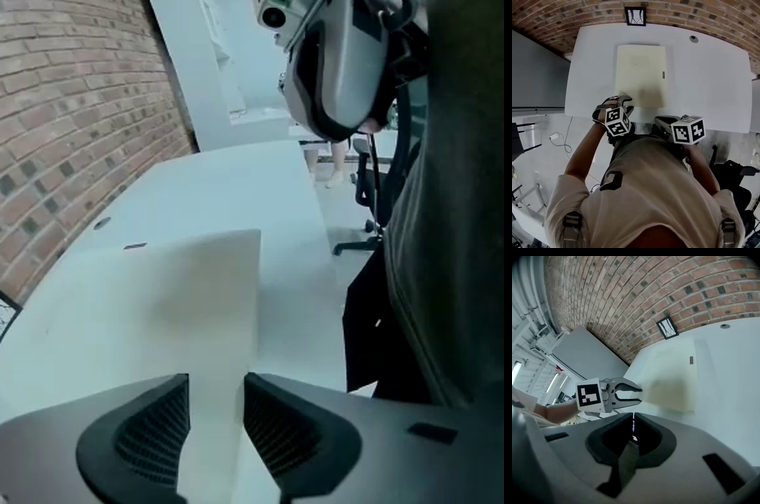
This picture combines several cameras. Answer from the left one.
[request] In terms of distance to the camera, which is greater: the folder @ (197, 288) or point (145, 188)? Format: JSON
[reply] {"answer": "point (145, 188)"}
[request] Okay, point (273, 327) versus point (231, 329): which one's closer to the camera? Format: JSON
[reply] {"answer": "point (231, 329)"}
[request] how far point (273, 327) from the folder @ (197, 288)
[millimeters] Format: JSON
[reply] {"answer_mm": 99}
[request] Tell me the distance from the camera to point (234, 282). [millimeters] Format: JSON
[reply] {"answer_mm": 149}
[request] So how far away from us is point (112, 279) in this picture in millimeters? Format: JSON
[reply] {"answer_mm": 161}
[request] What's the spatial distance between point (118, 335) and point (231, 329) in millimeters? Format: JSON
[reply] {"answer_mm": 89}
[request] which is deeper point (118, 335) or point (283, 434)
Format: JSON
[reply] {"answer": "point (118, 335)"}
[request] How far is point (234, 282) from point (283, 434) in millimeters? Format: JSON
[reply] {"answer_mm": 106}
